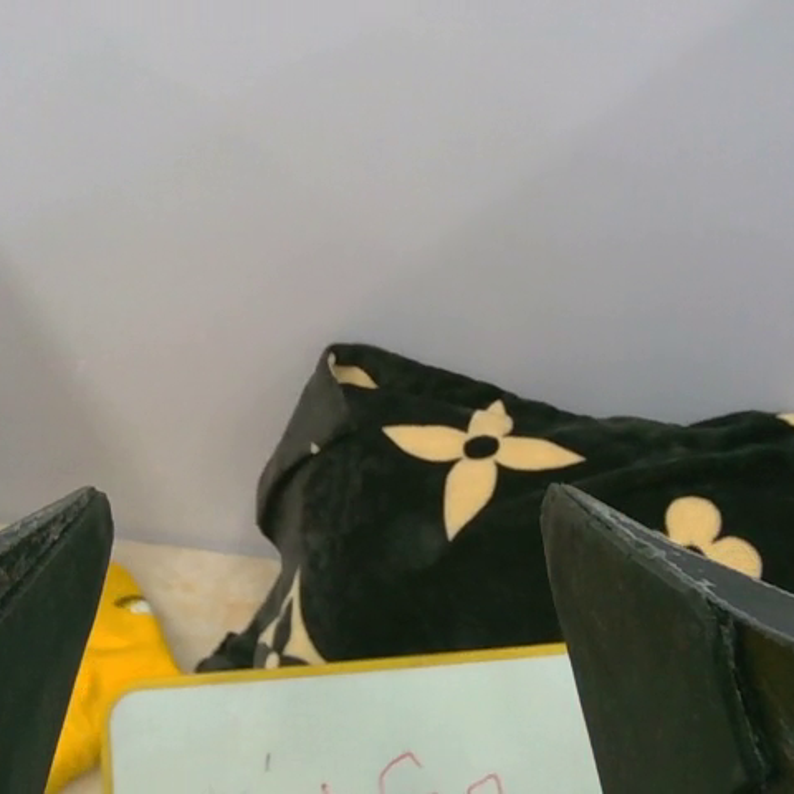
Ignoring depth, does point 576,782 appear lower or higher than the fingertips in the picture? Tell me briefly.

Point 576,782 is lower in the picture.

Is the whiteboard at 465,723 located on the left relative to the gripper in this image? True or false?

false

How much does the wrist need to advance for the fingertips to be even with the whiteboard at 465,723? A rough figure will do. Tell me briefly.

To be level with the whiteboard at 465,723, the gripper must still advance 6 cm.

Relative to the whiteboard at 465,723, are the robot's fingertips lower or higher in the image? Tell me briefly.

The robot's fingertips are higher in the image.

